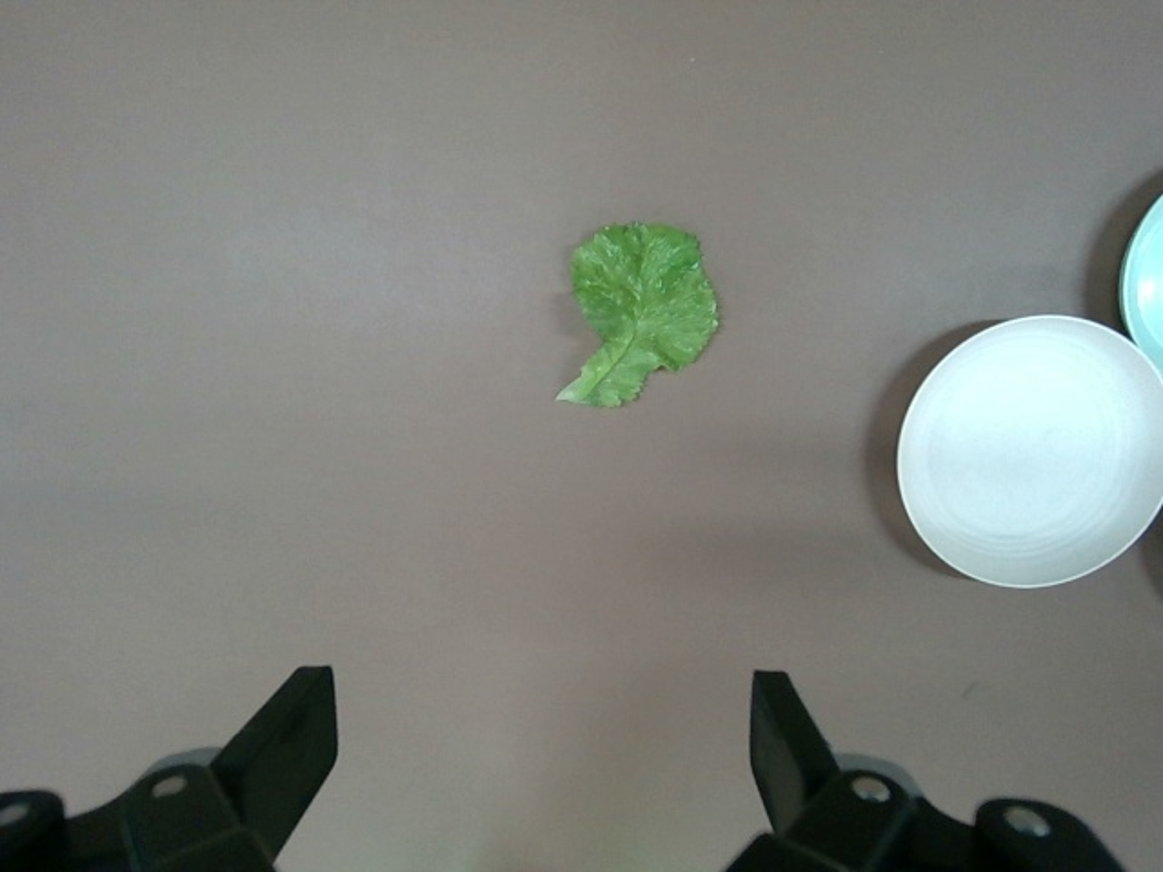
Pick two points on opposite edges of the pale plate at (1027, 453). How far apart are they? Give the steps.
Real span ≈ 22.4 cm
Edges: (1030, 318), (1030, 585)
Apparent span = 585 − 318 = 267 px
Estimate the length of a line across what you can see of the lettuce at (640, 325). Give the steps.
Real span ≈ 14.4 cm
Edges: (633, 399), (651, 223)
Apparent span = √((651 − 633)² + (399 − 223)²) = 177 px
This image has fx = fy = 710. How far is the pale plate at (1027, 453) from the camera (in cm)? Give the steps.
Distance = focal length × real span / apparent span = 710 × 22.4 / 267 = 59.6 cm
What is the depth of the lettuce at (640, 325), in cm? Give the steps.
Distance = focal length × real span / apparent span = 710 × 14.4 / 177 = 57.8 cm
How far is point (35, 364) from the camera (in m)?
0.611
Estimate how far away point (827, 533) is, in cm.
61.6
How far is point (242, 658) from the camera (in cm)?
64.8
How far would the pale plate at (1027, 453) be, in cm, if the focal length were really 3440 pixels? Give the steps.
Distance = focal length × real span / apparent span = 3440 × 22.4 / 267 = 288.6 cm
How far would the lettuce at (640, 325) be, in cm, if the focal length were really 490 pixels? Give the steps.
Distance = focal length × real span / apparent span = 490 × 14.4 / 177 = 39.9 cm
